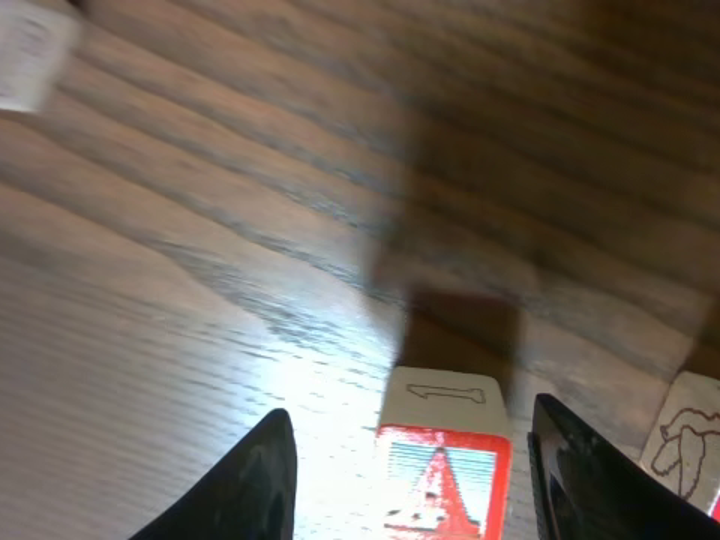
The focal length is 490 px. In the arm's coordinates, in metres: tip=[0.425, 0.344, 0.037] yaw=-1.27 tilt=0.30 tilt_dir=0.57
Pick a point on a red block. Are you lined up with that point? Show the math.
Red block: pixel (443, 473)
Spot straight below the gripper: (403, 425)
Offset right in the picture ≈ 0.009 m
Offset up in the picture ≈ -0.010 m
Picture right, in the arm's axes = (cos(yaw), sin(yaw)) = (cos(-1.27), sin(-1.27)) = (0.296, -0.955)
Picture up, in the arm's axes = (-sin(yaw), cos(yaw)) = (0.955, 0.296)
Move = offset right * picture right + offset up * picture up = 0.009 * (0.296, -0.955) + (-0.010) * (0.955, 0.296) = (-0.007, -0.012) m
Target = tip + move = (0.425, 0.344) + (-0.007, -0.012) = (0.418, 0.332) m
Distance to move = sqrt((-0.007)^2 + (-0.012)^2) = 0.014 m
Lined up (within 0.02 m)? 0.014 < 0.02, so yes
